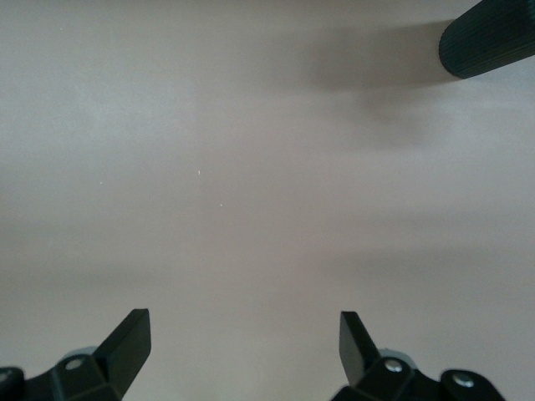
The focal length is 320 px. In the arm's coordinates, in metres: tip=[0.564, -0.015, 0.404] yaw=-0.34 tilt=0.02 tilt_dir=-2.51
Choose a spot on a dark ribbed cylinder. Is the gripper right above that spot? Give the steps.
Dark ribbed cylinder: at (493, 35)
Going straight down, the gripper lands at: (263, 205)
Offset right in the image ≈ 0.281 m
Offset up in the image ≈ 0.222 m
Image right, in the arm's axes = (cos(yaw), sin(yaw)) = (cos(-0.34), sin(-0.34)) = (0.943, -0.333)
Image up, in the arm's axes = (-sin(yaw), cos(yaw)) = (0.333, 0.943)
Move = offset right × image right + offset up × image up = 0.281 × (0.943, -0.333) + 0.222 × (0.333, 0.943) = (0.339, 0.116) m
Goal = tip + move = (0.564, -0.015) + (0.339, 0.116) = (0.903, 0.101) m
Length of the move = √(0.339² + 0.116²) = 0.358 m
Lined up (within 0.02 m)? 0.358 ≥ 0.02, so no
